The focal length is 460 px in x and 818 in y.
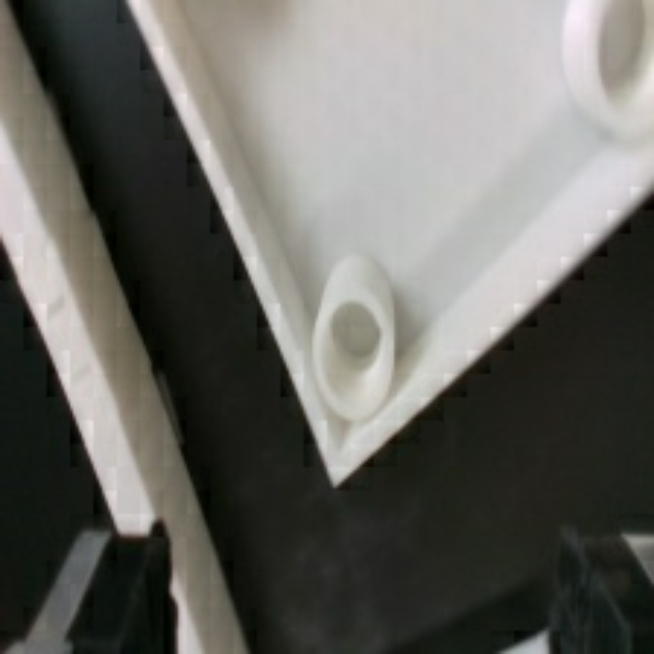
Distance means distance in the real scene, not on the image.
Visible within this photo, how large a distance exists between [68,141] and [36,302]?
44 millimetres

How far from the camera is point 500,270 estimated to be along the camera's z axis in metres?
0.191

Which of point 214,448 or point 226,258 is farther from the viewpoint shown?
point 214,448

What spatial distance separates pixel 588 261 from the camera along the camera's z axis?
7.61 inches

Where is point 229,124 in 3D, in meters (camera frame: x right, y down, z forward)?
(-0.045, -0.048, 0.201)

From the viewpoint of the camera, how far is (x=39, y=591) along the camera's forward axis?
0.274 metres

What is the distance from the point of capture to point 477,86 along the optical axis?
185 millimetres

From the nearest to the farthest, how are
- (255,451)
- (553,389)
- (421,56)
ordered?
(421,56) → (553,389) → (255,451)

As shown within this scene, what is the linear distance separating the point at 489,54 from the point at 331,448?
0.109 metres

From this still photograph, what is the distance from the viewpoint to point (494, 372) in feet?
0.682

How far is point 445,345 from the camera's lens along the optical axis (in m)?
0.188

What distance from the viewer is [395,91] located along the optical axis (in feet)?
0.622

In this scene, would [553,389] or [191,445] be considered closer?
[553,389]

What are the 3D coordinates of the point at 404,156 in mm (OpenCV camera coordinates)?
(31, -39, 194)

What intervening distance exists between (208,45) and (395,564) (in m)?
0.164

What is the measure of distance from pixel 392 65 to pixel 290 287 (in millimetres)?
68

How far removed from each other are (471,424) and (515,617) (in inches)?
2.53

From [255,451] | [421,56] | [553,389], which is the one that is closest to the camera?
[421,56]

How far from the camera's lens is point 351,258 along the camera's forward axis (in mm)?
203

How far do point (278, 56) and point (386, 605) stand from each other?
0.161m

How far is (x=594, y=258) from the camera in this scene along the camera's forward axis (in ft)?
0.632

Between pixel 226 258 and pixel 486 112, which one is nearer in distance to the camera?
pixel 486 112

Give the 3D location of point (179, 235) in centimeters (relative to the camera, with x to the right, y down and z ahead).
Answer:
(-7.1, -2.3, 21.5)
